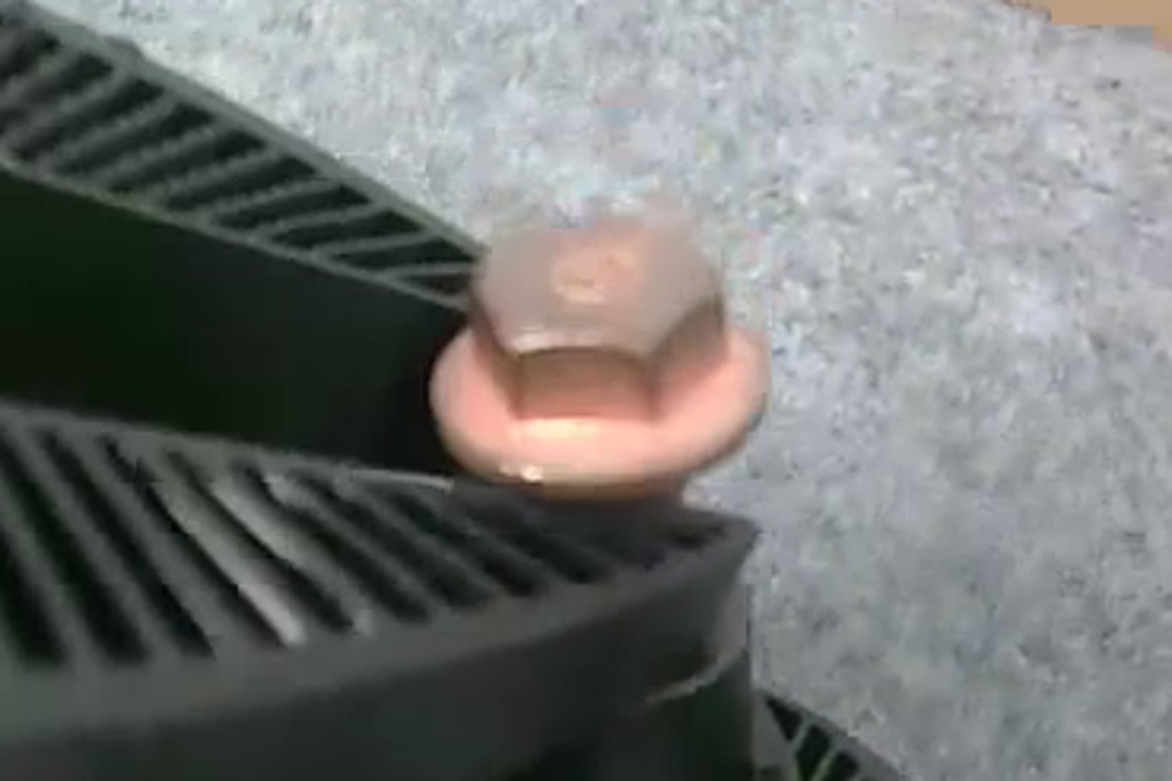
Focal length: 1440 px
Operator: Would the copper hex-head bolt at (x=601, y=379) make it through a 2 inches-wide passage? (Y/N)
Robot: Y.
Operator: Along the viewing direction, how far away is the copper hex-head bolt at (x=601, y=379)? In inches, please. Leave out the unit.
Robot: 4
